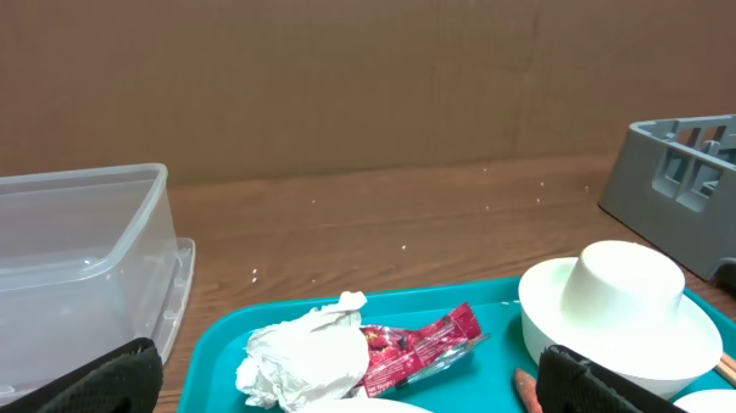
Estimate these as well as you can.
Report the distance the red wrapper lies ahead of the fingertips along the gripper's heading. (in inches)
5.5 inches.
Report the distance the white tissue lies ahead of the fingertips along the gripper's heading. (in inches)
4.5 inches.
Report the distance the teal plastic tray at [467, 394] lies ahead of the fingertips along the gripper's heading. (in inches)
4.7 inches.
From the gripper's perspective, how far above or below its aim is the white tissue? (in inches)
Down: 4.8 inches.
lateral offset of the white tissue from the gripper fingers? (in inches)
Left: 1.1 inches.
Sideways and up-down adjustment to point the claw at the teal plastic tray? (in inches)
Right: 3.2 inches / down: 6.1 inches.
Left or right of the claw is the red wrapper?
Right.
